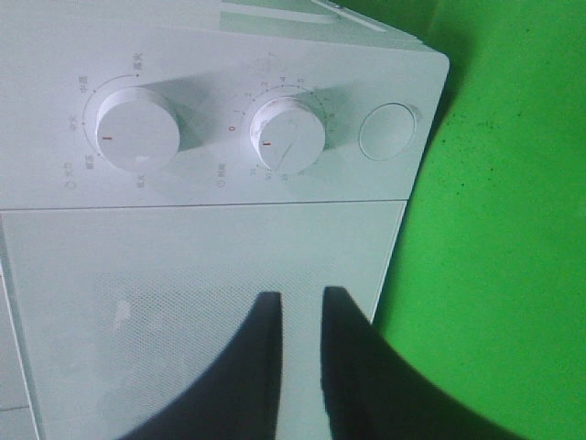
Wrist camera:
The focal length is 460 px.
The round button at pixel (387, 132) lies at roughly 26.1 cm from the camera.
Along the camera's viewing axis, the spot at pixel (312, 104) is 24.2 cm out.
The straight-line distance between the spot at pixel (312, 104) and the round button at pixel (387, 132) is 4.9 cm.
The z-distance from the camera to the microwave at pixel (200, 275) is 28.7 cm.
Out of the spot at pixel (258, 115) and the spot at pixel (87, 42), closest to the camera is the spot at pixel (87, 42).
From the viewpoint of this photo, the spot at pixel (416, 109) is 25.8 cm away.
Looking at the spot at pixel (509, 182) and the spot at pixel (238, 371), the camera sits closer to the spot at pixel (238, 371).
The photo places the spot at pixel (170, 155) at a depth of 22.2 cm.
